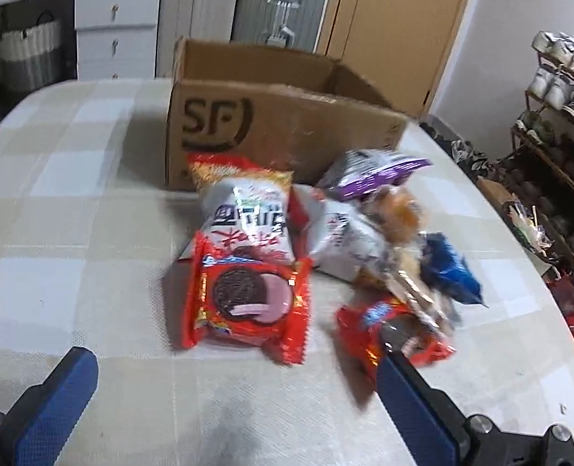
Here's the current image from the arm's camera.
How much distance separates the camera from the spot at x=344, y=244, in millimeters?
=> 234 mm
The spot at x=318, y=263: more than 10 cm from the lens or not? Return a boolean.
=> true
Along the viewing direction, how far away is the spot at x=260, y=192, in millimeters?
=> 232 mm
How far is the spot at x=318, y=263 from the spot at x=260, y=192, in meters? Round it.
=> 0.07 m
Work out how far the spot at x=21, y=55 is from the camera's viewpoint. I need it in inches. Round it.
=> 36 in
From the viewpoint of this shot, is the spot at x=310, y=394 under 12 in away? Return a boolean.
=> true
